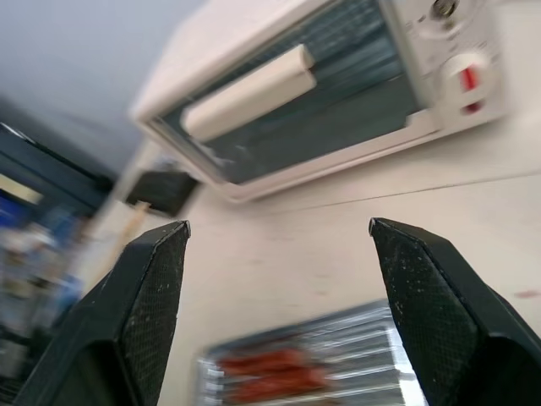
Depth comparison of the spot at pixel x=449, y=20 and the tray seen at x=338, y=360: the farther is the tray seen at x=338, y=360.
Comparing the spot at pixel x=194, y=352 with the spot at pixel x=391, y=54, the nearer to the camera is the spot at pixel x=391, y=54.
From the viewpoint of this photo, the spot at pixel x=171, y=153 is 39 cm away.
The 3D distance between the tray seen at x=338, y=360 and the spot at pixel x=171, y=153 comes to 28 cm.
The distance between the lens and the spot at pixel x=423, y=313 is 7 cm.
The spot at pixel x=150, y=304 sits 7 cm from the camera.
